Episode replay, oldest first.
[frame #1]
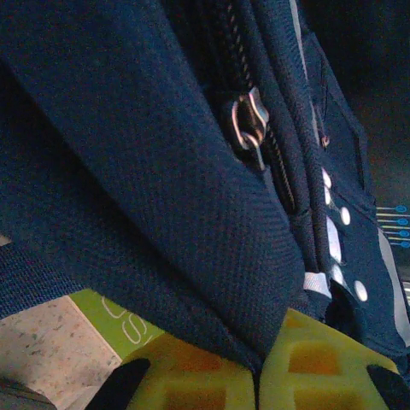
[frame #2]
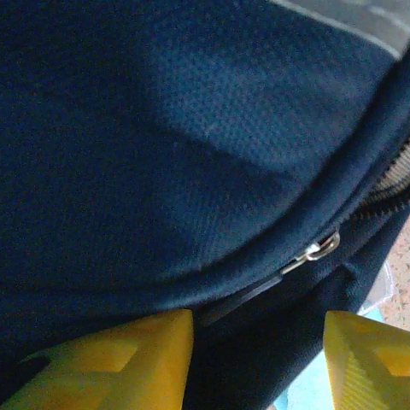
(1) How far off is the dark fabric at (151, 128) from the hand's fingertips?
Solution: 0.060 metres.
